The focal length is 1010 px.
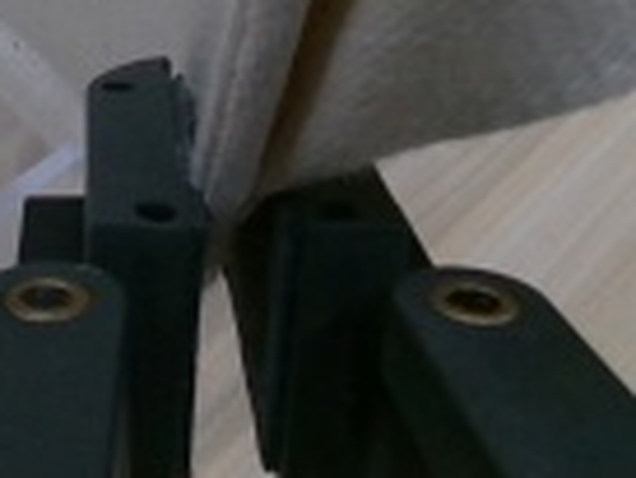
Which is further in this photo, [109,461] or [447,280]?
[447,280]

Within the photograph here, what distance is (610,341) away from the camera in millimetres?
218

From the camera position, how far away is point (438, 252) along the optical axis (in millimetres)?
220

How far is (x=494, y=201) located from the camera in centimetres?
23.1

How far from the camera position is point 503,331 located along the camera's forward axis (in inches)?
3.08

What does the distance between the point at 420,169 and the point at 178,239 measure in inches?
6.10

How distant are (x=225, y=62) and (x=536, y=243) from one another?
0.151 metres

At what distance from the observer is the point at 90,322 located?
72 millimetres

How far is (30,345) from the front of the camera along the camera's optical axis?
6.8 centimetres

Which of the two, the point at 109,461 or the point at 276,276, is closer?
the point at 109,461

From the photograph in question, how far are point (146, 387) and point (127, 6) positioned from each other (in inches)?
2.17

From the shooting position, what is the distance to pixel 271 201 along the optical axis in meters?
0.092

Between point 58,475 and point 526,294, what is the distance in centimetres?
4.2

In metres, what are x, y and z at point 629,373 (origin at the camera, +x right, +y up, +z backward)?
(0.059, -0.026, -0.215)

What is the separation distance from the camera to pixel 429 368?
7.4 centimetres

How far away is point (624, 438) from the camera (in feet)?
0.221

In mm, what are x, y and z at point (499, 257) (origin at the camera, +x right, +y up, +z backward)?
(37, -3, -223)

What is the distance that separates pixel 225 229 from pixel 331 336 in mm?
16

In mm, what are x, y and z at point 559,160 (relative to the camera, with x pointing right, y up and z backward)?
(53, 19, -242)
